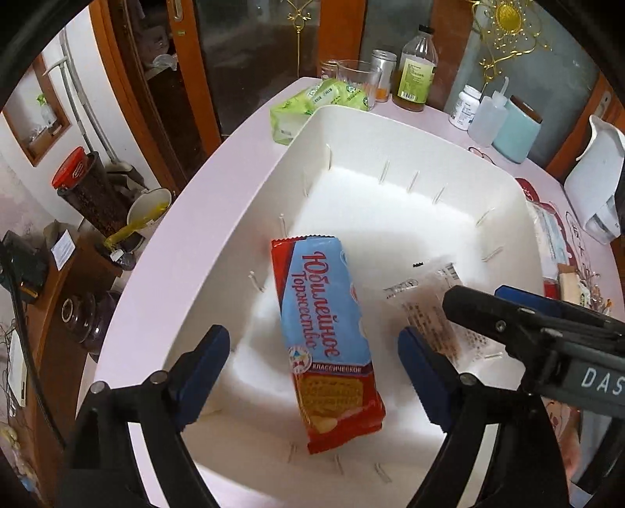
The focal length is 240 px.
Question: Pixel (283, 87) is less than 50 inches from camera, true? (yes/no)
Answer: Yes

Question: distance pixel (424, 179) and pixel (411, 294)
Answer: 6.0 inches

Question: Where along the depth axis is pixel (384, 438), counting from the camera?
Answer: 6.2 inches

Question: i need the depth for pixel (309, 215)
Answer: 9.9 inches

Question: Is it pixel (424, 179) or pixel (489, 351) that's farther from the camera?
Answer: Pixel (424, 179)

